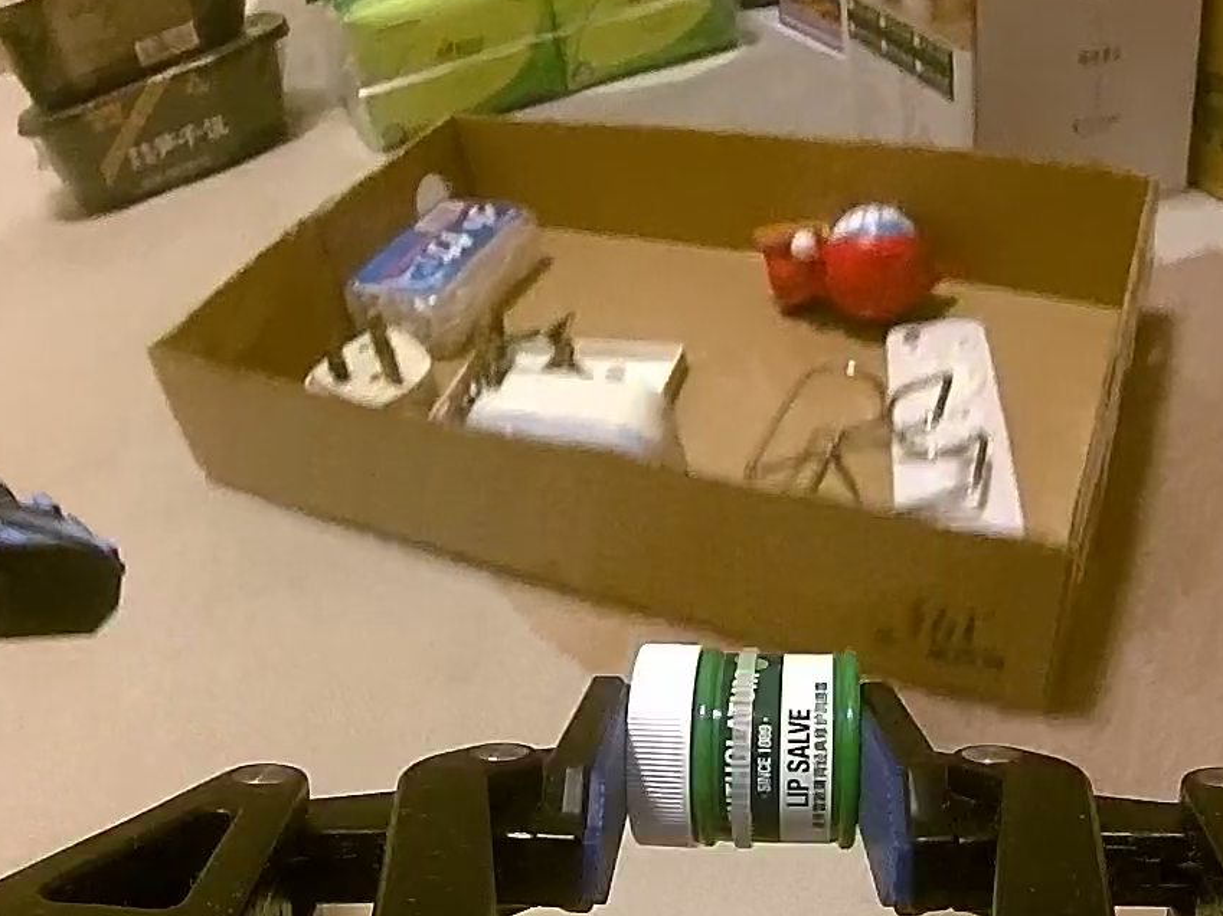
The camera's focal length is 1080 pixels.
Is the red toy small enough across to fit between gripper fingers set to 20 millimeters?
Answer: no
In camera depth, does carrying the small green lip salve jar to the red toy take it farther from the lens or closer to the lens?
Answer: farther
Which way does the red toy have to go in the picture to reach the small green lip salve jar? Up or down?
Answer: down
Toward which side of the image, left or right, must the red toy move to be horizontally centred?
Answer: left
